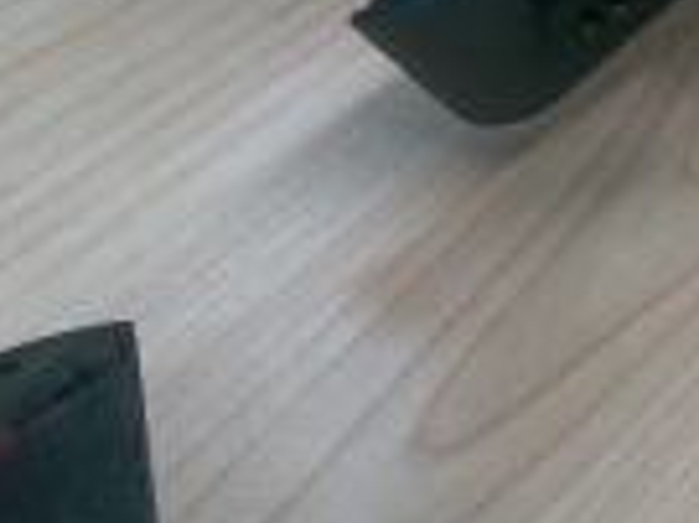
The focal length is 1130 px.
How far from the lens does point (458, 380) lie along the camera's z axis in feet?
0.448

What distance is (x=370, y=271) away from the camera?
0.480 feet

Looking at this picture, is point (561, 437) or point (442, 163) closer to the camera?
point (561, 437)

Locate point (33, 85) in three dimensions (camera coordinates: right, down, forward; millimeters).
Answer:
(-41, -23, 165)

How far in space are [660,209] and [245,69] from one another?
0.204 feet

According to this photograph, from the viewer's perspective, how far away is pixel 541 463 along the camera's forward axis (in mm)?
130

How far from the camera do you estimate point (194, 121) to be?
0.531 ft

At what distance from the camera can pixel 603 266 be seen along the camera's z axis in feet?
0.484

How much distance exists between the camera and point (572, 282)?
0.479ft

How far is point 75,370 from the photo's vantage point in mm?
83

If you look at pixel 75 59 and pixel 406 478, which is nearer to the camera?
pixel 406 478

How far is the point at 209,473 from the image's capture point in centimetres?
12.9

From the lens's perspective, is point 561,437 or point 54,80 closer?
point 561,437

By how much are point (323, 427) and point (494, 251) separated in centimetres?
3.4

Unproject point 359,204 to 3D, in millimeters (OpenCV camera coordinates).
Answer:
(2, -7, 153)

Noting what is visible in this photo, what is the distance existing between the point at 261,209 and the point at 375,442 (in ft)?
0.123

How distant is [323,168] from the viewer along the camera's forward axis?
157mm

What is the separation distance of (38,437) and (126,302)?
6.6 centimetres

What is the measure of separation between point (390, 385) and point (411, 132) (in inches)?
1.66

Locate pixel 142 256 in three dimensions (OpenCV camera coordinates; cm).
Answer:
(-2.5, 0.0, 14.7)

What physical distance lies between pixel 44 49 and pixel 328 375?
0.217 feet
